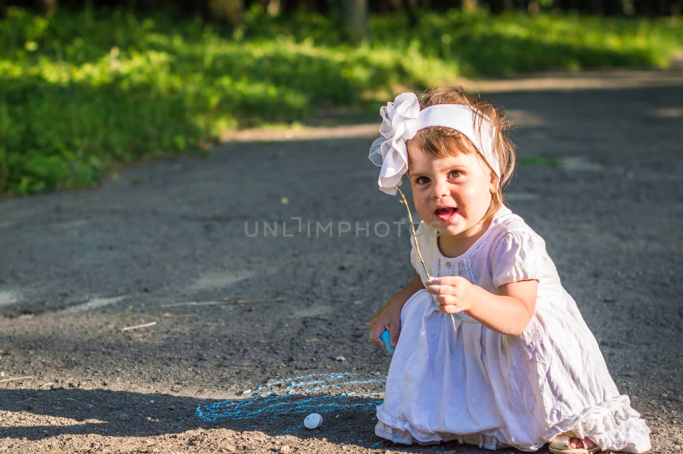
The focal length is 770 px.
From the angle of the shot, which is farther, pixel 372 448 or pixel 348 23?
pixel 348 23

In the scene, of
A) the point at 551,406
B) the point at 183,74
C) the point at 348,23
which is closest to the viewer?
the point at 551,406

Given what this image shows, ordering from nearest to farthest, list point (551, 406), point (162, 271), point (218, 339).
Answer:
1. point (551, 406)
2. point (218, 339)
3. point (162, 271)

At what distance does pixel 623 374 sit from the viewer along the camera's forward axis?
2816 millimetres

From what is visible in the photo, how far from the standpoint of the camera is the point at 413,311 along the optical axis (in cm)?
229

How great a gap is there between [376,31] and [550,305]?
53.1ft

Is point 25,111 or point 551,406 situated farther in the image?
point 25,111

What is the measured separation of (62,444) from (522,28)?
62.6 ft

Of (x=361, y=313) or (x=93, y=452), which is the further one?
(x=361, y=313)

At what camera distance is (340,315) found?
11.3 feet

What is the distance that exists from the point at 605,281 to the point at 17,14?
40.4ft

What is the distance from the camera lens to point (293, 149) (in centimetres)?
788

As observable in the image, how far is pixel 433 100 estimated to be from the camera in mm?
2195

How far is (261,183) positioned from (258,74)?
15.7 feet

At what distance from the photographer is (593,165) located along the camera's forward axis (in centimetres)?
674

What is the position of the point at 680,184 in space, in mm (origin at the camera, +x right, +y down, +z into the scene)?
(2635, -327, 6012)

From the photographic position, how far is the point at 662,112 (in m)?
10.2

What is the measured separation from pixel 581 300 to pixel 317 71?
824cm

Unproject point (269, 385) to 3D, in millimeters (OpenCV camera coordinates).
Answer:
(-255, 568, 2758)

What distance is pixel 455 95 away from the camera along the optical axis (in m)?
2.21

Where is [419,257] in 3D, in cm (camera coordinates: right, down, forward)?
(23, 9, 231)

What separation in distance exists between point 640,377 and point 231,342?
1.58 meters

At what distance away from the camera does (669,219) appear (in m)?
5.02
